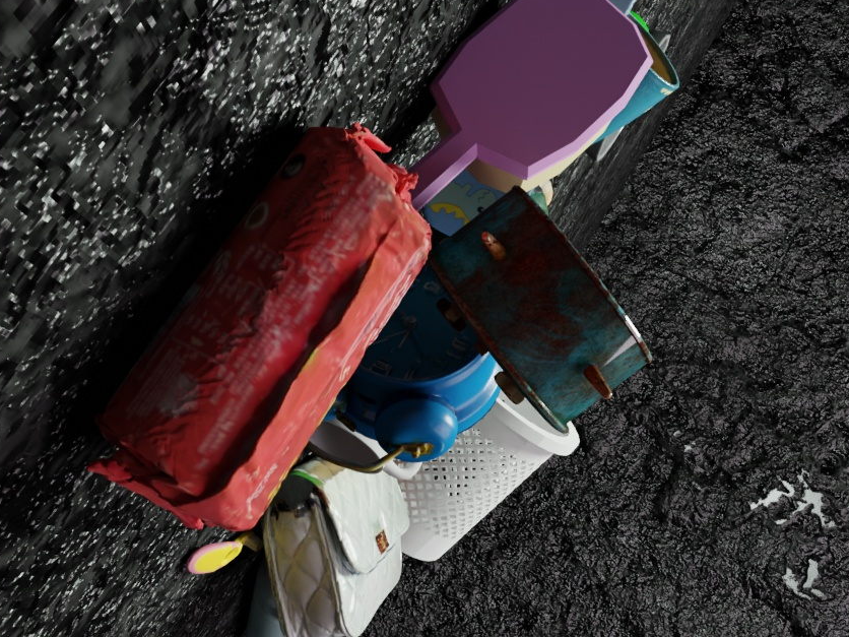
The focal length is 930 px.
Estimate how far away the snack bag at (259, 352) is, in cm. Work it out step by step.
Edges: (388, 147), (154, 505)
Physical span across the view ≈ 17.1 cm
Apparent span = √((388 - 154)² + (505 - 147)²) = 428 px
Distance = focal length × physical span / apparent span = 930 × 17.1 / 428 = 37.2 cm
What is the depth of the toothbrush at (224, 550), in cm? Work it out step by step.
Edges: (186, 570), (257, 535)
Physical span across the view ≈ 5.5 cm
Apparent span = √((257 - 186)² + (570 - 535)²) = 79 px
Distance = focal length × physical span / apparent span = 930 × 5.5 / 79 = 64.7 cm
